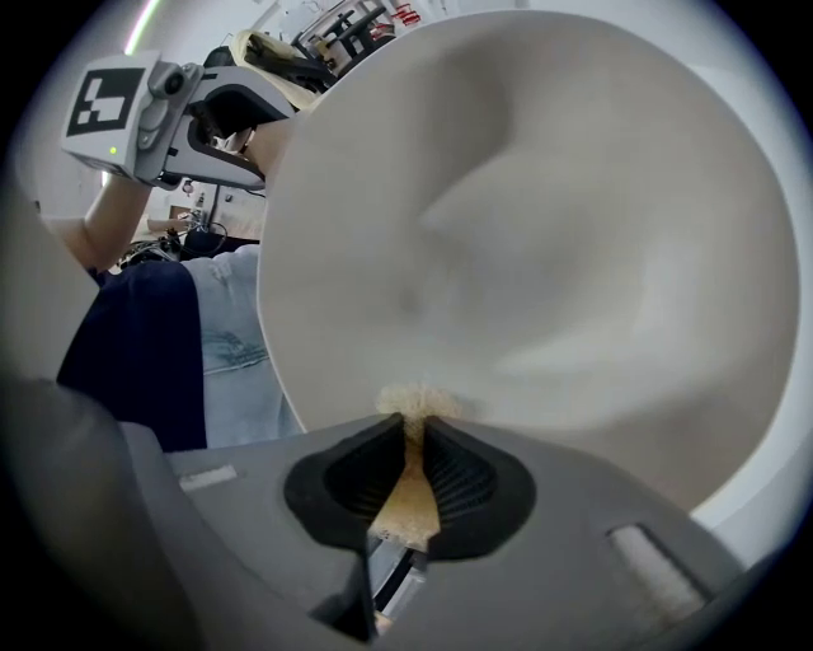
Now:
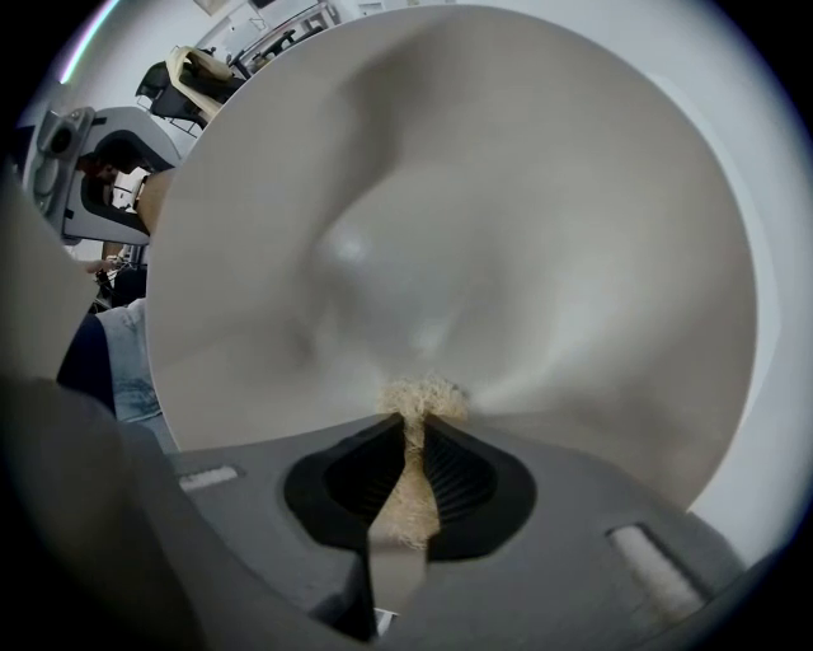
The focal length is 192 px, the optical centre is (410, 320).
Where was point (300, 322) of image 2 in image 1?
[403, 280]
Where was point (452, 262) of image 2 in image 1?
[554, 243]
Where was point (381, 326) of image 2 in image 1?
[483, 292]
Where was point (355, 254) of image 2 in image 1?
[463, 225]
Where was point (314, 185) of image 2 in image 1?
[429, 155]
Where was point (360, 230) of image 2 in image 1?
[470, 203]
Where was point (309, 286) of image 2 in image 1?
[416, 248]
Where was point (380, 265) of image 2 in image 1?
[487, 236]
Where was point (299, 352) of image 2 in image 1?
[396, 308]
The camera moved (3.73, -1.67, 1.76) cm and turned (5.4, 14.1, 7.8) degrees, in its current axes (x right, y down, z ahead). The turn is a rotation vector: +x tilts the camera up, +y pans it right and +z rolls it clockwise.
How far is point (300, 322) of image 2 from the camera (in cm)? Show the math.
Match in image 1: (403, 280)
Lens distortion: too large to triangulate
Depth ≈ 14.0 cm
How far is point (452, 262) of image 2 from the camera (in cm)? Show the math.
Match in image 1: (554, 243)
Lens distortion: too large to triangulate
Depth ≈ 12.6 cm
